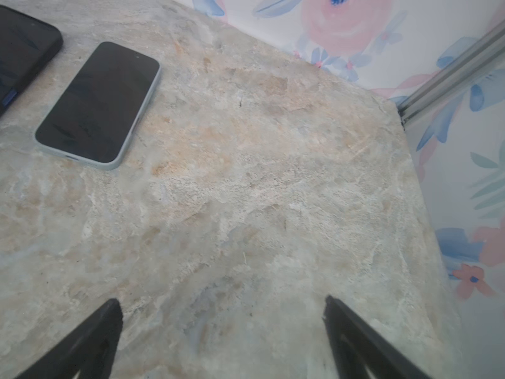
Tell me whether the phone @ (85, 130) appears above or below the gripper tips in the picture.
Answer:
above
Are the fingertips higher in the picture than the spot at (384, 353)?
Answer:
yes
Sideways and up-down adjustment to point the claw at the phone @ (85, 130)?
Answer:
12.8 centimetres to the left and 4.4 centimetres up
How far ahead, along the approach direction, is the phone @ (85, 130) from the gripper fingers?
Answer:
14.3 centimetres
